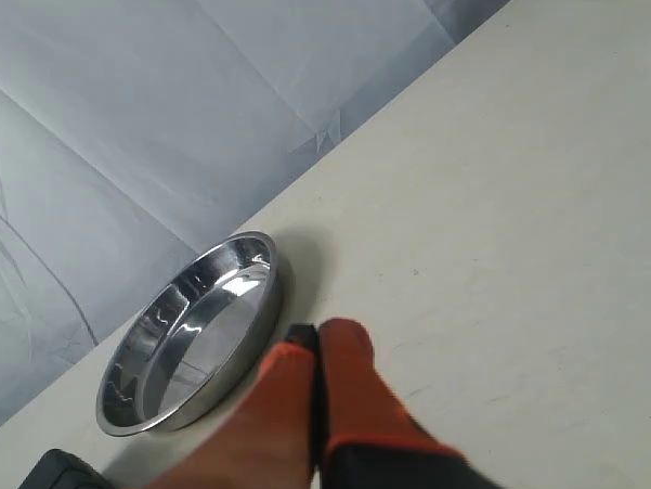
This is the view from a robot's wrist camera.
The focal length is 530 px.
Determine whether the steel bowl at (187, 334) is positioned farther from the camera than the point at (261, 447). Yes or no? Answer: yes
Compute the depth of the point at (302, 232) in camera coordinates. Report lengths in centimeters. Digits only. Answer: 59.3
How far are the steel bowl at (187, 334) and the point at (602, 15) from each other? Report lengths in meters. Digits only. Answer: 0.535
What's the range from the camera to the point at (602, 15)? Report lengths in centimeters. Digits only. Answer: 51.1
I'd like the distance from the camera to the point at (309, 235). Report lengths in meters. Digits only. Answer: 0.578
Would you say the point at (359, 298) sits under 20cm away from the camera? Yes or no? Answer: no
